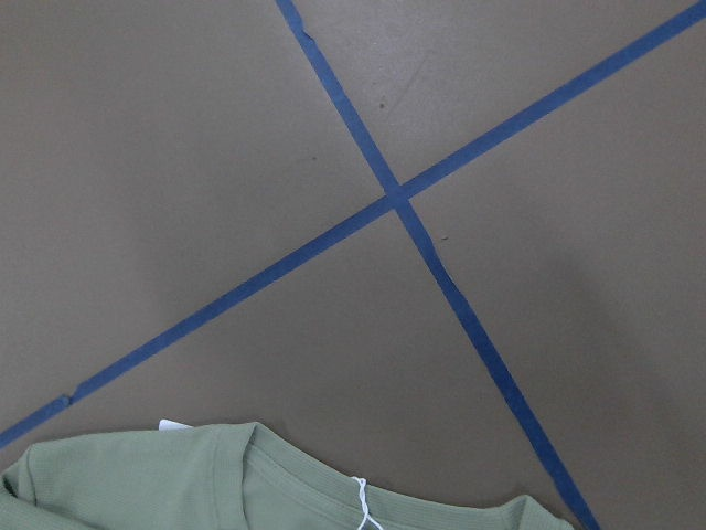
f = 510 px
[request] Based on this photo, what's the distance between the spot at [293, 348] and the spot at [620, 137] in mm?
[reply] 227 millimeters.
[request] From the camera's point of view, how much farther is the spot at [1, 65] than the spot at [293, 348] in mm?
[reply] 94 millimeters.
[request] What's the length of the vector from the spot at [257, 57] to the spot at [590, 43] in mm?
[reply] 213 millimeters.
